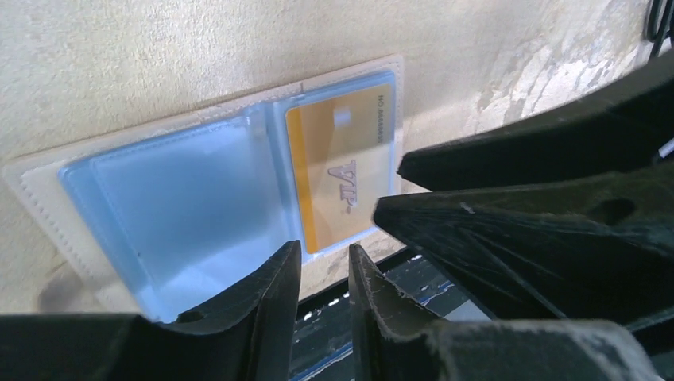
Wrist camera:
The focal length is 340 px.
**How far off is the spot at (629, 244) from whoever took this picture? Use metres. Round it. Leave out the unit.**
0.09

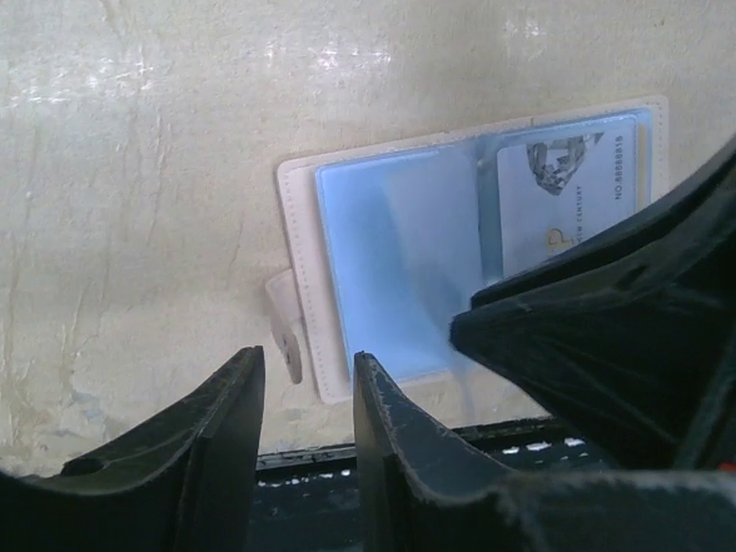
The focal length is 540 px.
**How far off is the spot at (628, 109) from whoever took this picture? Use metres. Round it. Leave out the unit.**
0.22

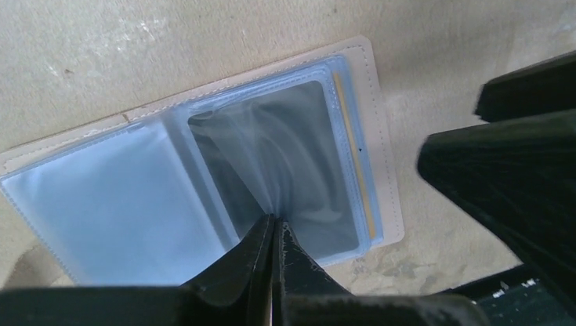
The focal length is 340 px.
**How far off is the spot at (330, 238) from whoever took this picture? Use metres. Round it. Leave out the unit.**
0.17

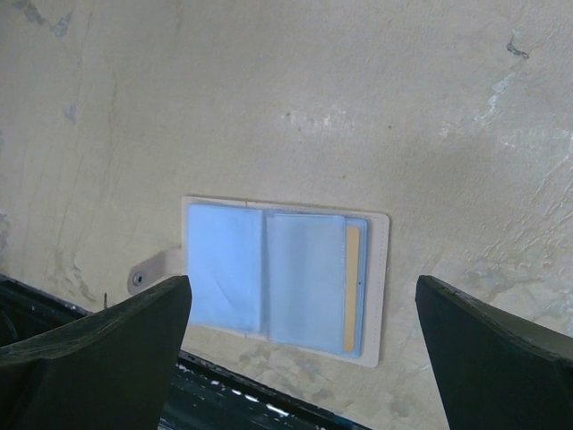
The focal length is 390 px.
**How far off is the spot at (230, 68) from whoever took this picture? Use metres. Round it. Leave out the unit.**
0.27

